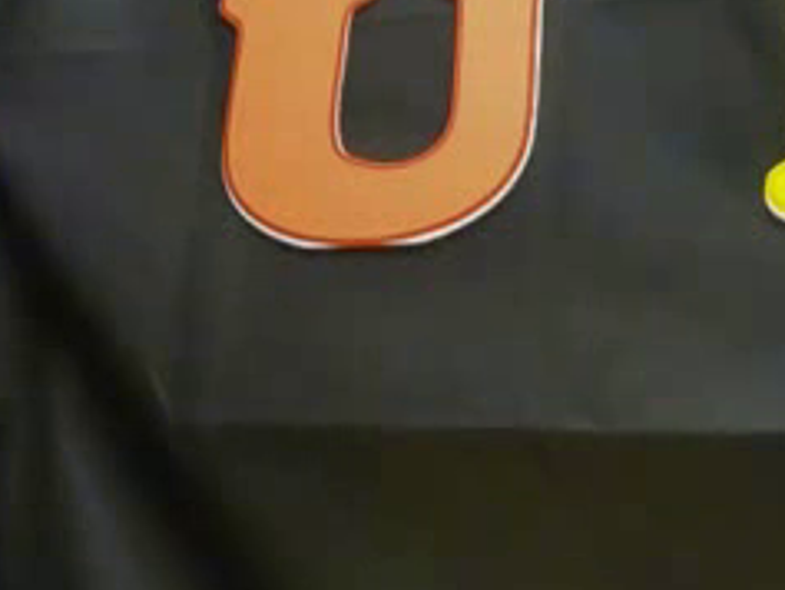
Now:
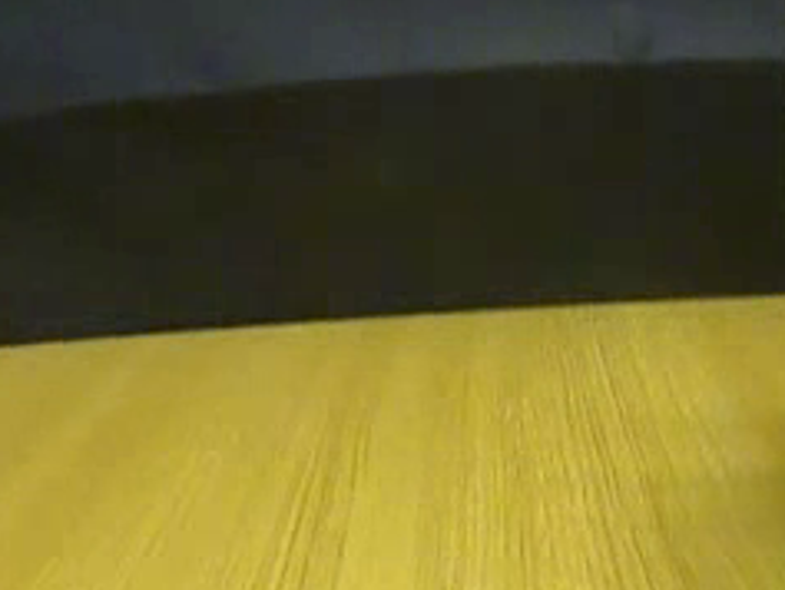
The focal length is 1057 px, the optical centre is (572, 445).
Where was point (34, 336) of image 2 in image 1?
out of view
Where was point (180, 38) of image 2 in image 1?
[571, 367]
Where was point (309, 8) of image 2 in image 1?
[698, 350]
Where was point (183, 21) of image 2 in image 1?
[575, 351]
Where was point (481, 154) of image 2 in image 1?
out of view
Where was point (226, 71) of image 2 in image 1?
[614, 404]
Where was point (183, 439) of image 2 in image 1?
out of view
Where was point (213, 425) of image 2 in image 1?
out of view
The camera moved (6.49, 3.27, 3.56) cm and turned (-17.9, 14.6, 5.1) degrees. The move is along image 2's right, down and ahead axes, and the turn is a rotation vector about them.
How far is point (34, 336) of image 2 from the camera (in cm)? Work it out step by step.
In image 1: out of view, so can't triangulate
Depth ≈ 70.0 cm
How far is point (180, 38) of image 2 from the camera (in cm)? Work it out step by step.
In image 1: (571, 367)
Lens distortion: too large to triangulate
Depth ≈ 62.9 cm
